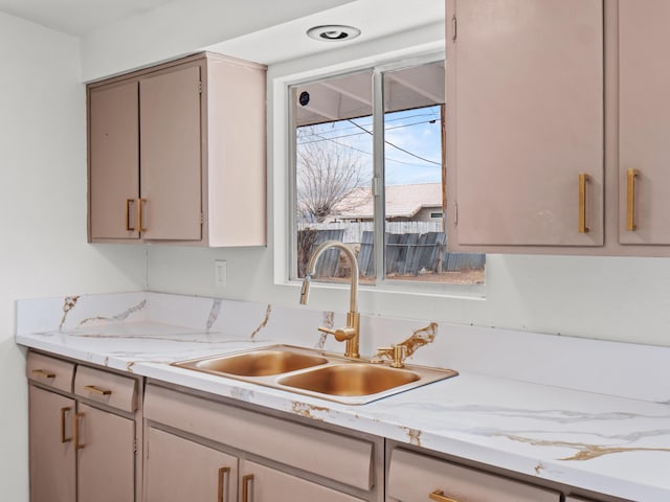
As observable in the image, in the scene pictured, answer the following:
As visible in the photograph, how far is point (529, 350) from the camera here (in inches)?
75.8

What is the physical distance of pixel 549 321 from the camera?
1920 millimetres

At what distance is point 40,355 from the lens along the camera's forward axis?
9.00ft

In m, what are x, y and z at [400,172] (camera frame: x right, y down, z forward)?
(0.25, -0.30, 2.43)

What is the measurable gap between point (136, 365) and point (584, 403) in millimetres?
1430

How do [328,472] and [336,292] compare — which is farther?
[336,292]

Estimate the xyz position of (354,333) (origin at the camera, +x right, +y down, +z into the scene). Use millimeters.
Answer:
(68, 287, 2246)

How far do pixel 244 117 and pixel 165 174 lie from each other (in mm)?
400

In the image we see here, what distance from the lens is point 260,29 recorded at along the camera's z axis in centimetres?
226

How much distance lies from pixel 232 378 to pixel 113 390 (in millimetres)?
628

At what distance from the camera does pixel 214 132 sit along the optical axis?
2.50 metres

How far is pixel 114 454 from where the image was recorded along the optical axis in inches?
94.1

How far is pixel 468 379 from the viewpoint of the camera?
1.97m

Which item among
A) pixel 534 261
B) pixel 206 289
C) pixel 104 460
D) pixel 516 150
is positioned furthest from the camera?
pixel 206 289

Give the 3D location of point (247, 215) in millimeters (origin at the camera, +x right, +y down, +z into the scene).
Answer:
(-360, -145, 2654)

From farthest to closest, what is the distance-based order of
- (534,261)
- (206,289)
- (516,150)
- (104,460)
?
(206,289) > (104,460) > (534,261) > (516,150)

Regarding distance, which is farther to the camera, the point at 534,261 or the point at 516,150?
the point at 534,261

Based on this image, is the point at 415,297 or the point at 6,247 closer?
the point at 415,297

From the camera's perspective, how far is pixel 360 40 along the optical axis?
7.73ft

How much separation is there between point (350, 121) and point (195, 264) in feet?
3.35

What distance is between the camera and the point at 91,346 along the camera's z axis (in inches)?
99.4

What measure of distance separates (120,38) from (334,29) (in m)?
1.09

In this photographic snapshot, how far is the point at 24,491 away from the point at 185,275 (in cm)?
118
